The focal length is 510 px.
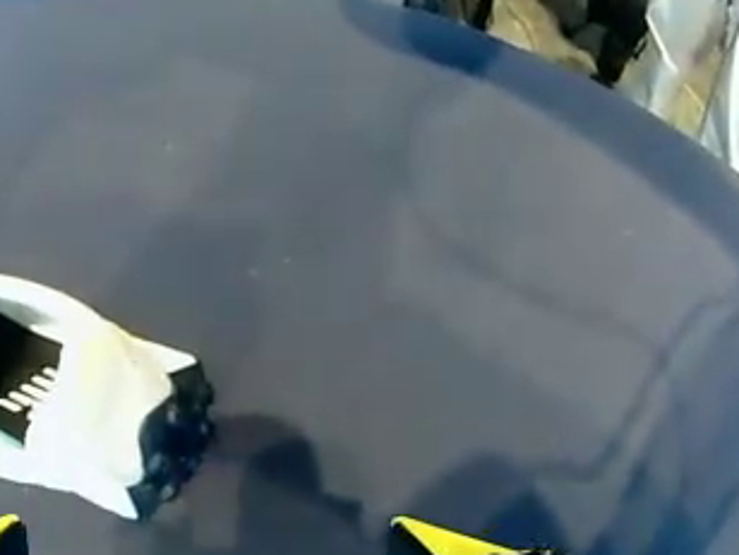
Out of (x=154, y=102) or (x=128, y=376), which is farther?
(x=154, y=102)

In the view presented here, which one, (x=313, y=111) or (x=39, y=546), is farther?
(x=313, y=111)

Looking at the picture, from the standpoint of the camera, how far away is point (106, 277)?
27.6cm

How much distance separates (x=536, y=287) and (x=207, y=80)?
0.273 meters

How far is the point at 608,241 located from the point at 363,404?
217 millimetres

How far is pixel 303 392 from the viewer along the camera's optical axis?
0.267 metres

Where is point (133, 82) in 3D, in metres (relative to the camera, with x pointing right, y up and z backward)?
(-0.171, 0.157, -0.343)

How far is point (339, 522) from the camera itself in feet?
0.796

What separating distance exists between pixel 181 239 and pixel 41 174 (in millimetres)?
125

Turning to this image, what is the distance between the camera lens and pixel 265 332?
0.910 feet

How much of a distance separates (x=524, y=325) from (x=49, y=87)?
39.6cm

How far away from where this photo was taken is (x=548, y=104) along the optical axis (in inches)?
15.37

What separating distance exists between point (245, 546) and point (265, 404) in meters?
0.077

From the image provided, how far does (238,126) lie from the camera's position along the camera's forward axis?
1.096 feet

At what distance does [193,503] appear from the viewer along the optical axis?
0.234m

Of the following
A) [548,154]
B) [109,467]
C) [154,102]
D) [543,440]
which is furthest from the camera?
[548,154]

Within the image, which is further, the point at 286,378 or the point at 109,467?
the point at 286,378

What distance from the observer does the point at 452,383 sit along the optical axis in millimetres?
283

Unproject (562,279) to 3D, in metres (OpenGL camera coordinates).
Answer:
(0.131, 0.001, -0.323)

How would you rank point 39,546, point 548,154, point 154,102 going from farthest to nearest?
point 548,154
point 154,102
point 39,546

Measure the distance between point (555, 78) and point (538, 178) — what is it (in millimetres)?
126

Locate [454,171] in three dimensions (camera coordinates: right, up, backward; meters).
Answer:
(0.061, 0.072, -0.343)

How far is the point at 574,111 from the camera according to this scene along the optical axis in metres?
0.394
